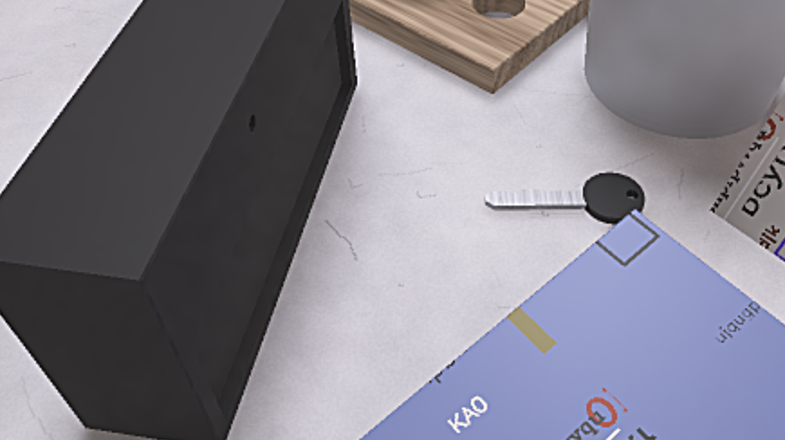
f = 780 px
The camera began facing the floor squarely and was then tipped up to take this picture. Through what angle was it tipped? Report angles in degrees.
about 40 degrees
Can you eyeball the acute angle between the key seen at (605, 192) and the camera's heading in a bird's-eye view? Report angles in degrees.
about 76 degrees
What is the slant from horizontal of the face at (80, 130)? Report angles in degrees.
about 0 degrees
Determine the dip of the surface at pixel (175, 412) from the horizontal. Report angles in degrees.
about 90 degrees
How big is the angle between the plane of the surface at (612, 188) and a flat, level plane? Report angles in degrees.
about 0 degrees
